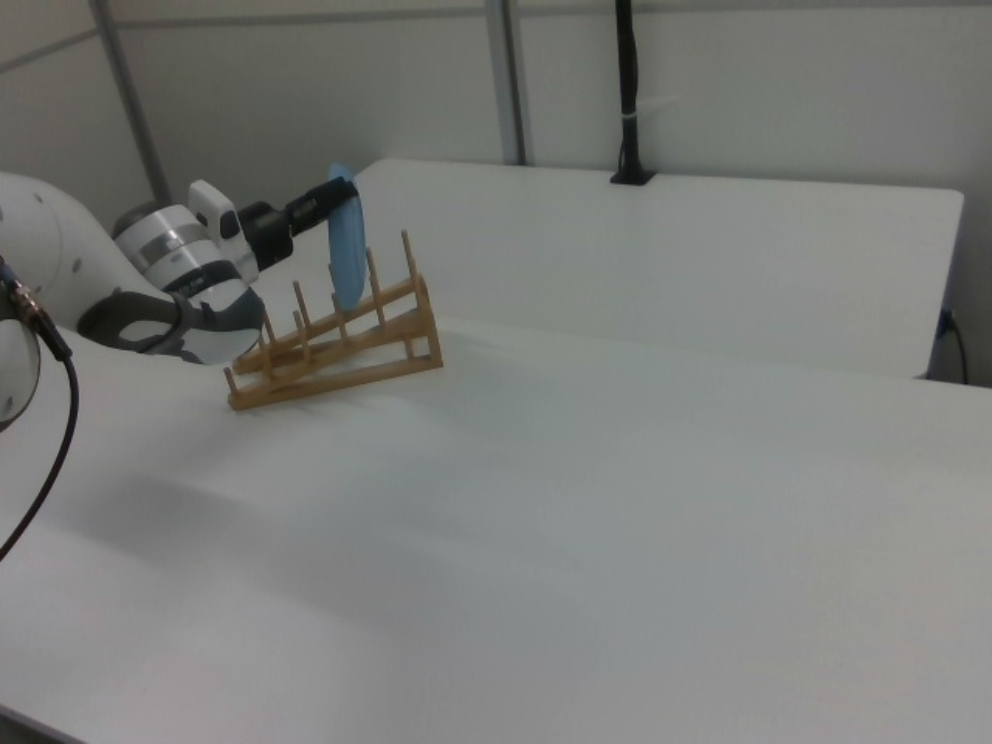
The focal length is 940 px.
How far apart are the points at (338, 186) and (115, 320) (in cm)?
44.8
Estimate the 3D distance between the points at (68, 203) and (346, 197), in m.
0.468
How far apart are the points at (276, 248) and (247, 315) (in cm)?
17.4
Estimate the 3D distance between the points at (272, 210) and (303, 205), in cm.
3.7
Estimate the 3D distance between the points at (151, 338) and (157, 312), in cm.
3.8
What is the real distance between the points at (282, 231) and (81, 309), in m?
0.364
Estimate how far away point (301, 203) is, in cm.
113.9
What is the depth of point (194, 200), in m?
1.076
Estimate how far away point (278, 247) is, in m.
1.129
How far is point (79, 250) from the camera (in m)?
0.766
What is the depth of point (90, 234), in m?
0.781
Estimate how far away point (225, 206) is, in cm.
105.3
